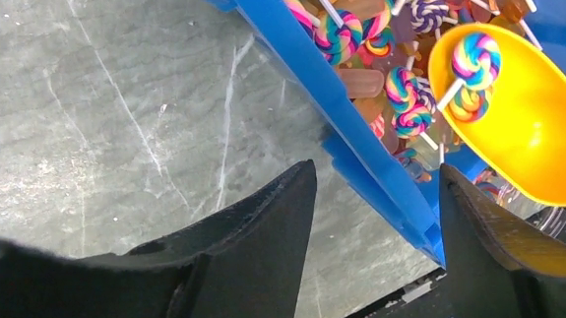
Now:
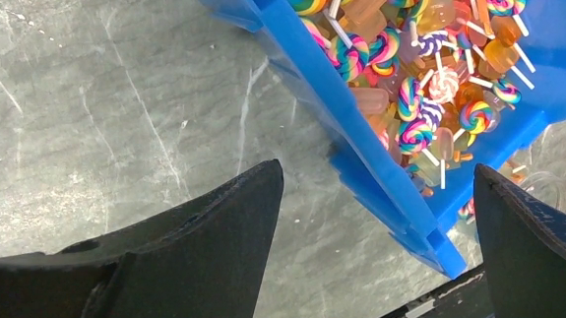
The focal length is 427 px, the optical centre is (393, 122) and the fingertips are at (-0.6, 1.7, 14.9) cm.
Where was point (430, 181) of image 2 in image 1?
[429, 166]
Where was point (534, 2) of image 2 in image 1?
out of view
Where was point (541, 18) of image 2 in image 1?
out of view
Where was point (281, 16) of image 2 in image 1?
out of view
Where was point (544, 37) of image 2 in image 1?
[553, 14]
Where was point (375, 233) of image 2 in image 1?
[371, 218]
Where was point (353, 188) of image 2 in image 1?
[346, 174]
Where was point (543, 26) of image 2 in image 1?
[552, 1]
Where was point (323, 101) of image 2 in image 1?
[308, 90]
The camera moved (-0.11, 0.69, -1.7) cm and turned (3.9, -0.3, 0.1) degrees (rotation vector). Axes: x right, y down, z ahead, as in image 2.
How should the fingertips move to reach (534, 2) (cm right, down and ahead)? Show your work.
In image 1: out of view, so can't triangulate
Depth by eye ≈ 24.3 cm
Right of the camera = (x - centre x) × depth / focal length = (534 - 393) × 24.3 / 427 = 8.0 cm
Down from the camera = (y - centre y) × depth / focal length = (2 - 122) × 24.3 / 427 = -6.8 cm
Offset = (right, down, depth) - fingertips = (8.0, -6.8, 24.3) - (-0.6, 1.7, 14.9) = (8.6, -8.5, 9.4) cm
Is that point where the fingertips would close? no
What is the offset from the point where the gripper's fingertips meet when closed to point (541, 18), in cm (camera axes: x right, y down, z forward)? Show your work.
In image 1: out of view, so can't triangulate
Depth by eye ≈ 24.7 cm
Right of the camera = (x - centre x) × depth / focal length = (541 - 393) × 24.7 / 427 = 8.6 cm
Down from the camera = (y - centre y) × depth / focal length = (18 - 122) × 24.7 / 427 = -6.0 cm
Offset = (right, down, depth) - fingertips = (8.6, -6.0, 24.7) - (-0.6, 1.7, 14.9) = (9.2, -7.7, 9.8) cm
Is that point where the fingertips would close? no
